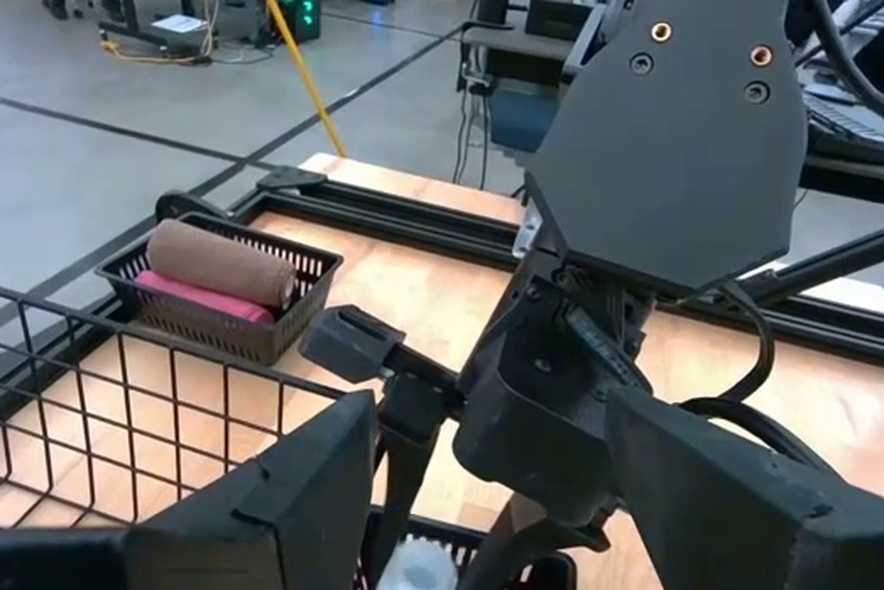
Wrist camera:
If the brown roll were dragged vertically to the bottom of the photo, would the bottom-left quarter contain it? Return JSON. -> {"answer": "yes"}
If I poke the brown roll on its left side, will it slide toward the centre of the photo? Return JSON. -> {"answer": "yes"}
